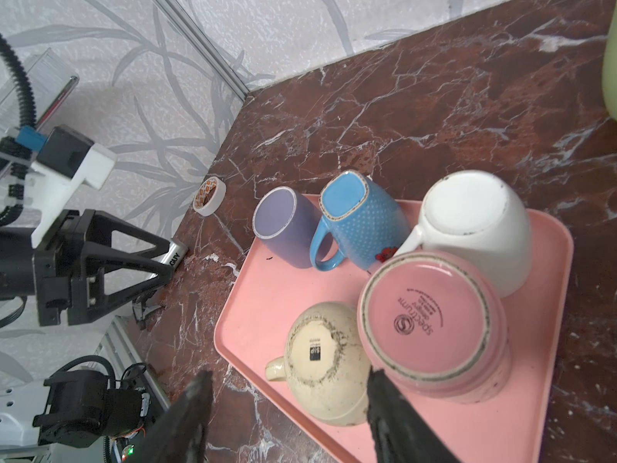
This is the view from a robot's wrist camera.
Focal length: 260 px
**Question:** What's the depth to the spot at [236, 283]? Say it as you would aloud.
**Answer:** forty-four centimetres

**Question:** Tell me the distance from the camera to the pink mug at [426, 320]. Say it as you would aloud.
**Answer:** seventeen centimetres

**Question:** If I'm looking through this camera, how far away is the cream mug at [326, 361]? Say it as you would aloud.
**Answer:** twenty-two centimetres

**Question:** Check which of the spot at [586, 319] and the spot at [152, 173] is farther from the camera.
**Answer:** the spot at [152, 173]

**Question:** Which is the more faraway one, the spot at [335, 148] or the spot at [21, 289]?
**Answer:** the spot at [335, 148]

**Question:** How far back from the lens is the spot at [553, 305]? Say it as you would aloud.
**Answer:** twenty-three centimetres

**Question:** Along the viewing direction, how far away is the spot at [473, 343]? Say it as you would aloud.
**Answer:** fifteen centimetres

